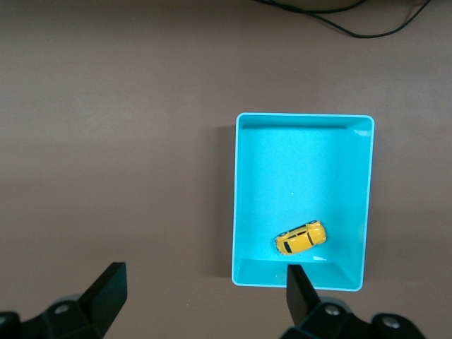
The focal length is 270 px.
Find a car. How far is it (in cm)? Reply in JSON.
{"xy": [301, 238], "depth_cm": 56.4}
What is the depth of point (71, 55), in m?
0.597
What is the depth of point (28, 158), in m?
0.621
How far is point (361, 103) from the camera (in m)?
0.570
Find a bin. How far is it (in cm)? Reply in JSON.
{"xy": [304, 122], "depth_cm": 54.9}
